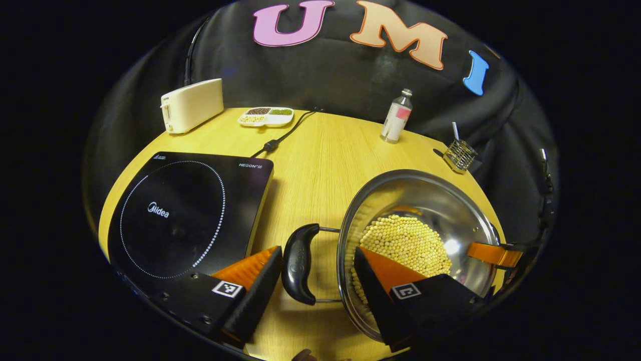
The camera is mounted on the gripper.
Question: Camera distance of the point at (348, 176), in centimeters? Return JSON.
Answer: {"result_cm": 27.3}

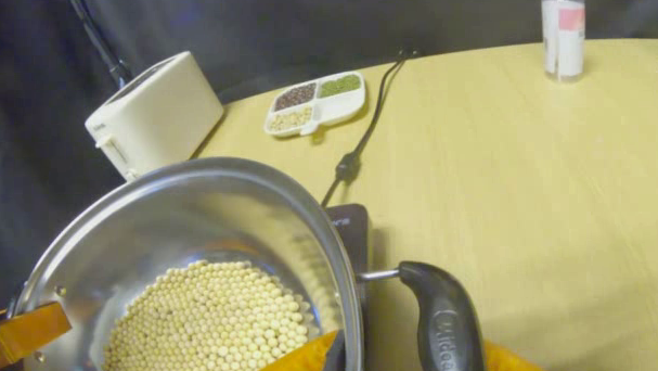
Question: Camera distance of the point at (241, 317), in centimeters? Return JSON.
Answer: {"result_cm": 20.5}

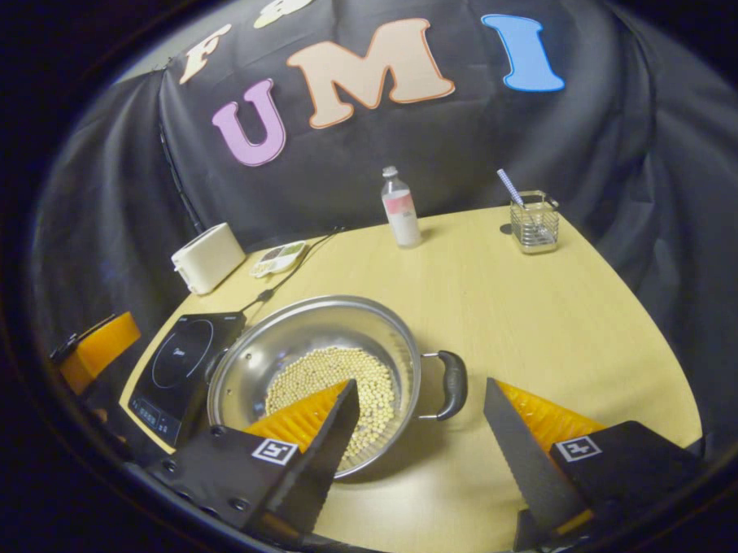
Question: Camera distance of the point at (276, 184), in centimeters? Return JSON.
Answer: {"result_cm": 74.5}

